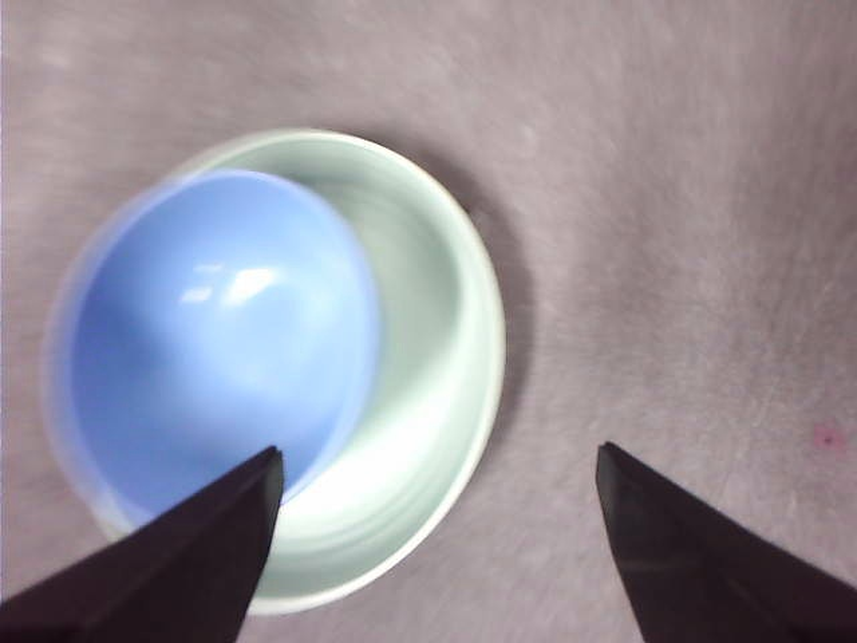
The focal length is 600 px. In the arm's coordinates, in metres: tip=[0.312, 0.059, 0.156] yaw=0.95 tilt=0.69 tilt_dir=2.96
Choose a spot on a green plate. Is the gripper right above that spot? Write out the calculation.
Green plate: pixel (409, 461)
Spot straight below the gripper: (546, 468)
Offset right in the picture ≈ -0.056 m
Offset up in the picture ≈ 0.002 m
Picture right, in the arm's axes = (cos(yaw), sin(yaw)) = (cos(0.95), sin(0.95)) = (0.582, 0.813)
Picture up, in the arm's axes = (-sin(yaw), cos(yaw)) = (-0.813, 0.582)
Move = offset right × picture right + offset up × picture up = -0.056 × (0.582, 0.813) + 0.002 × (-0.813, 0.582) = (-0.034, -0.044) m
Target = tip + move = (0.312, 0.059) + (-0.034, -0.044) = (0.278, 0.015) m
Distance to move = √((-0.034)² + (-0.044)²) = 0.056 m
Lined up (within 0.02 m)? 0.056 ≥ 0.02, so no
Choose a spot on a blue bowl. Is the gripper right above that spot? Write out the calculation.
Blue bowl: pixel (218, 331)
Spot straight below the gripper: (546, 468)
Offset right in the picture ≈ -0.152 m
Offset up in the picture ≈ 0.062 m
Picture right, in the arm's axes = (cos(yaw), sin(yaw)) = (cos(0.95), sin(0.95)) = (0.582, 0.813)
Picture up, in the arm's axes = (-sin(yaw), cos(yaw)) = (-0.813, 0.582)
Move = offset right × picture right + offset up × picture up = -0.152 × (0.582, 0.813) + 0.062 × (-0.813, 0.582) = (-0.139, -0.087) m
Target = tip + move = (0.312, 0.059) + (-0.139, -0.087) = (0.173, -0.028) m
Distance to move = √((-0.139)² + (-0.087)²) = 0.164 m
Lined up (within 0.02 m)? 0.164 ≥ 0.02, so no
